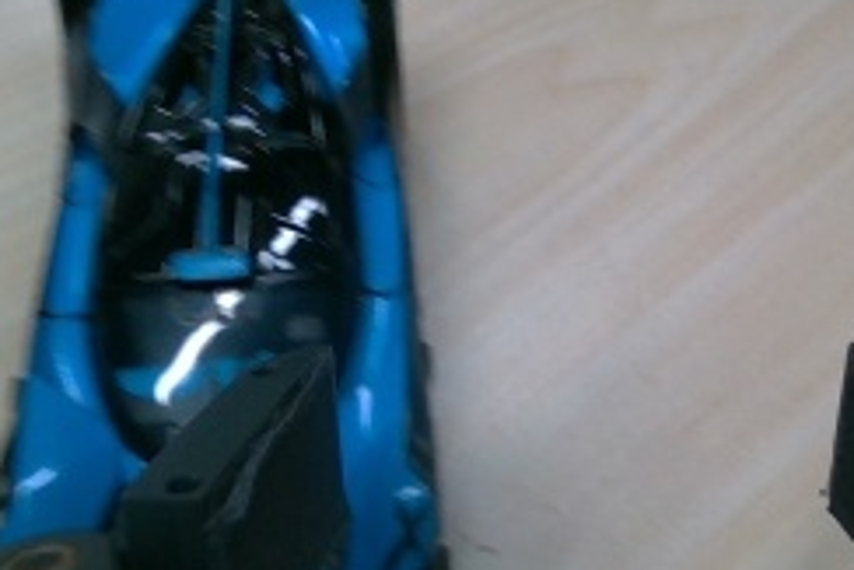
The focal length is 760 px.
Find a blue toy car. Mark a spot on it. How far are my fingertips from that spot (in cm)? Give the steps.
Where the fingertips would meet: at (580, 397), depth: about 11.4 cm
Blue toy car: at (232, 246), depth: about 13.0 cm
Forward = object depth - fingertip depth = 13.0 - 11.4 = 1.6 cm
Right of the fingertips: about -5.8 cm
Down from the fingertips: about -2.5 cm
Distance = sqrt(forward^2 + right^2 + down^2) = sqrt(1.6^2 + (-5.8)^2 + (-2.5)^2) = 6.5 cm
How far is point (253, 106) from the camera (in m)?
0.14
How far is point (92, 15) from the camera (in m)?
0.15
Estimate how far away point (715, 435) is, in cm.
15.5
